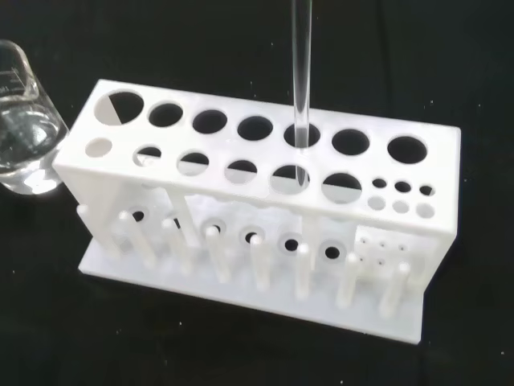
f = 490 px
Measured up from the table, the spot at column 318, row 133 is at 0.086 metres.
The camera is 0.313 metres above the table.
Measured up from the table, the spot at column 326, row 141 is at 0.091 metres.
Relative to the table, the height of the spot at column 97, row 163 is 0.090 metres.
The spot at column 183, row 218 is 0.051 metres above the table.
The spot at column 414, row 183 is 0.091 metres above the table.
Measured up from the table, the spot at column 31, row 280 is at 0.000 metres.
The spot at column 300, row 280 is 0.034 metres above the table.
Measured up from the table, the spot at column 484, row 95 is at 0.000 metres.
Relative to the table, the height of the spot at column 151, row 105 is 0.089 metres.
